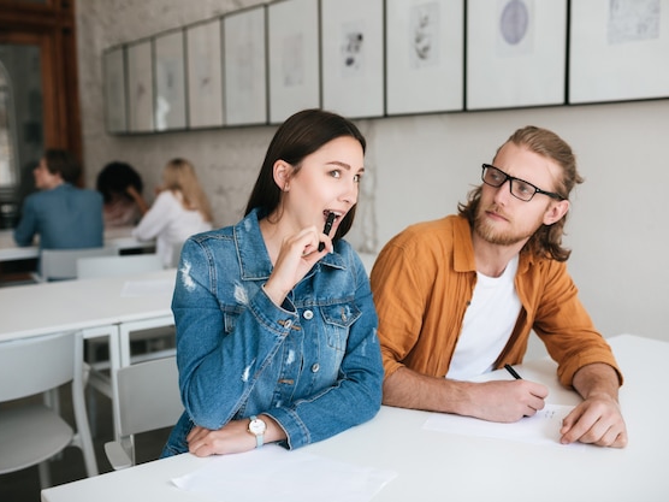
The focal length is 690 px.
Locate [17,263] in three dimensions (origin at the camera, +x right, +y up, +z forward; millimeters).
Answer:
(-2891, -110, 6364)

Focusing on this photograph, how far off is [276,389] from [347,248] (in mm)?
328

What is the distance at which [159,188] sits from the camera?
16.0 ft

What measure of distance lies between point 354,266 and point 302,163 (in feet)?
0.84

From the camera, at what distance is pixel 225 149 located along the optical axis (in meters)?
4.81

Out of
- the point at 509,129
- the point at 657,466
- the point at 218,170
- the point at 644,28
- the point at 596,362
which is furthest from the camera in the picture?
the point at 218,170

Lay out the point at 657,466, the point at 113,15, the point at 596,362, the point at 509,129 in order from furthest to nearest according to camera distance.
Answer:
the point at 113,15 > the point at 509,129 > the point at 596,362 > the point at 657,466

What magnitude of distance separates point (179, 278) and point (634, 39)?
1.88 m

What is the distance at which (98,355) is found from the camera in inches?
167

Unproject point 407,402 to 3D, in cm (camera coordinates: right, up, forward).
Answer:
(15, -31, 143)

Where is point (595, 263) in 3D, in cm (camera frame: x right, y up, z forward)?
(100, -5, 264)

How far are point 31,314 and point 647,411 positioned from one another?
1.93 metres

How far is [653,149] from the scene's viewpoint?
2410 mm

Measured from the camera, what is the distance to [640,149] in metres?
2.45

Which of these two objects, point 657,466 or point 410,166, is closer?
point 657,466

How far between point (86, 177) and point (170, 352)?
4062mm

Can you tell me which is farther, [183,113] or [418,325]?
[183,113]

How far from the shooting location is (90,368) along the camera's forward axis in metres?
2.56

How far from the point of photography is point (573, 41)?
2564mm

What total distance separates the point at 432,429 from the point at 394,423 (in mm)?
78

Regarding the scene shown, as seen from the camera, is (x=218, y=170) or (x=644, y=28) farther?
(x=218, y=170)

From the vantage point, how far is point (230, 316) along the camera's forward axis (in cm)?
130

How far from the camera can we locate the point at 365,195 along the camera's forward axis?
3684 millimetres
